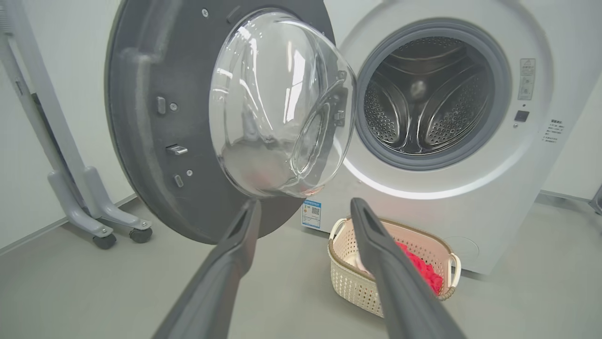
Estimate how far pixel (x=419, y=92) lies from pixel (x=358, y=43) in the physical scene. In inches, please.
about 14.2 inches

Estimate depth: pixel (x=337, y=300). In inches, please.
about 21.8 inches

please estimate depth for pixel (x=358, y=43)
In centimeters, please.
about 50.7 centimeters

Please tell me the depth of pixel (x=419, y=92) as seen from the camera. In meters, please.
about 0.753 meters

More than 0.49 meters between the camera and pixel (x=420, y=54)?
yes

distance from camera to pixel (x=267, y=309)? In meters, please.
about 0.530 meters

